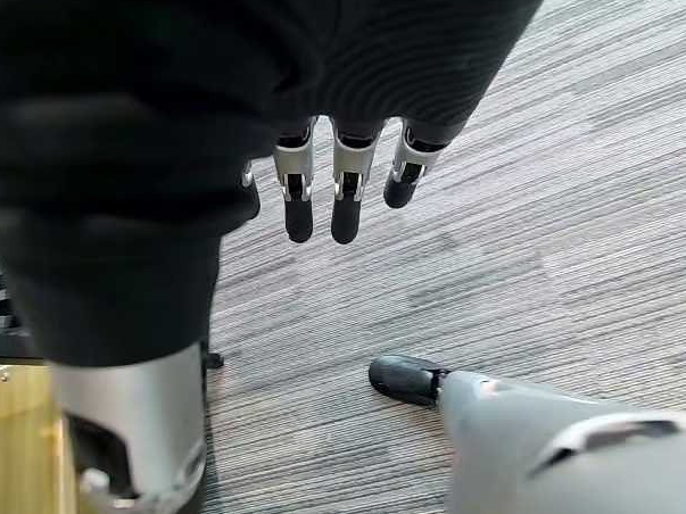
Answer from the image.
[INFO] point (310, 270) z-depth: 624 mm
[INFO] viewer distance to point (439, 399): 471 mm
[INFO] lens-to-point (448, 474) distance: 478 mm
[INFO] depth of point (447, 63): 65 mm
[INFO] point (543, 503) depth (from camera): 117 mm
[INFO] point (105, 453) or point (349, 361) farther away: point (349, 361)
